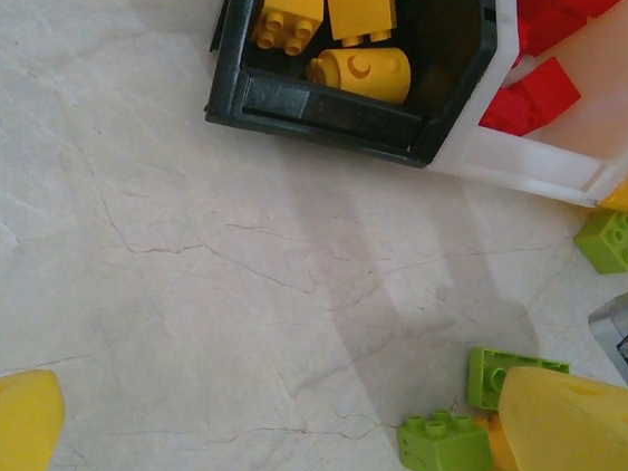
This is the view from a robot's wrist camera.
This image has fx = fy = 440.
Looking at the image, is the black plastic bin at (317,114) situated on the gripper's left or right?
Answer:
Right, judging by the image.
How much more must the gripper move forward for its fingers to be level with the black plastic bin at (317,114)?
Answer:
Still 14 cm.
